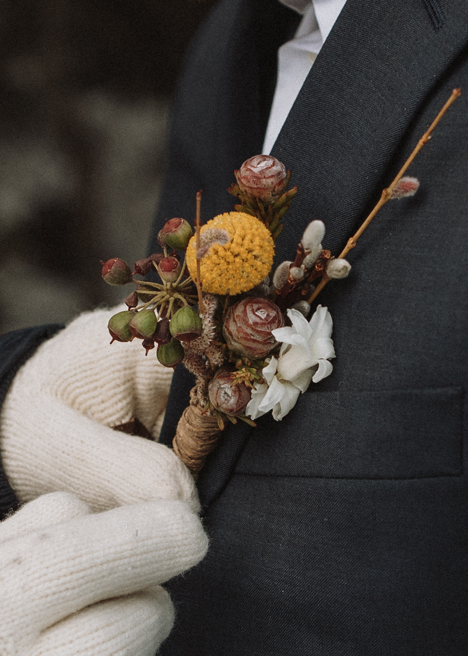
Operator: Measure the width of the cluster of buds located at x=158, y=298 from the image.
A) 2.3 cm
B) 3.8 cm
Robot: B)
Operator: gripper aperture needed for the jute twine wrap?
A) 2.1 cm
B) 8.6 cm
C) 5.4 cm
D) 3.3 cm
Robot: A)
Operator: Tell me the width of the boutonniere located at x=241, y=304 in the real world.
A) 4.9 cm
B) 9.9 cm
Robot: B)
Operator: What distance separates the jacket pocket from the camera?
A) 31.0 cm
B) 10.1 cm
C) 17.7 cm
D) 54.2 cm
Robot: A)
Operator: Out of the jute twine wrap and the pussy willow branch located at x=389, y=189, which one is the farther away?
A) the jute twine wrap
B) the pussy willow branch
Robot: A)
